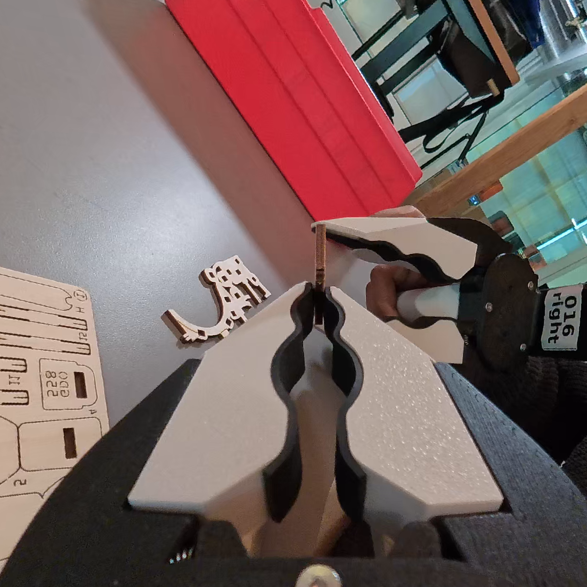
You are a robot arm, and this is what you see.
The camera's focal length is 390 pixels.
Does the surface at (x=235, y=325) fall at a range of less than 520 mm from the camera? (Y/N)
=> Y
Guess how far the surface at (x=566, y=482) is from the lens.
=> 61 mm
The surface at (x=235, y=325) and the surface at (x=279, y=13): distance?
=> 285 mm
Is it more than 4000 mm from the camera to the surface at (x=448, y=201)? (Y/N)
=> N
